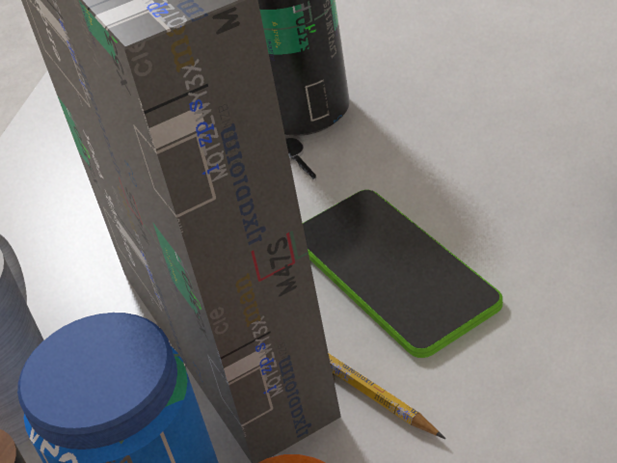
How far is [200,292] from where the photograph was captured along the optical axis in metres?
0.49

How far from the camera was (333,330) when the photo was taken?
0.65 m

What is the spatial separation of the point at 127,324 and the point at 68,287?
241 millimetres

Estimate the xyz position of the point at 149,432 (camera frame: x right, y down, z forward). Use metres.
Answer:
(-0.071, 0.090, 0.463)

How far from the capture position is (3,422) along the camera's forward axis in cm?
60.5

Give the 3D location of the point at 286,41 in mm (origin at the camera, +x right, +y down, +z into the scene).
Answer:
(-16, -137, 742)

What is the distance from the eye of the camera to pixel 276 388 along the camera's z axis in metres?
0.56

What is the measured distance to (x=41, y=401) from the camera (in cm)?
46.2

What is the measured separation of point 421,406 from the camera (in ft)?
1.96

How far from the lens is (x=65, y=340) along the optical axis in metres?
0.49

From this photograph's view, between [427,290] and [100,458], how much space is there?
0.873 ft

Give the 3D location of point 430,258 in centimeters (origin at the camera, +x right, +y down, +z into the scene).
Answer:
(8.1, 1.8, 67.5)

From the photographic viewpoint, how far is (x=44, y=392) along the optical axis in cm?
46.6

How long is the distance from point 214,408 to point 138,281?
0.338 ft

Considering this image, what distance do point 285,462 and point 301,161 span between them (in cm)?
32.0

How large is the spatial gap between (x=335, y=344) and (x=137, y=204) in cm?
17.4

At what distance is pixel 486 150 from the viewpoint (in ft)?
2.50
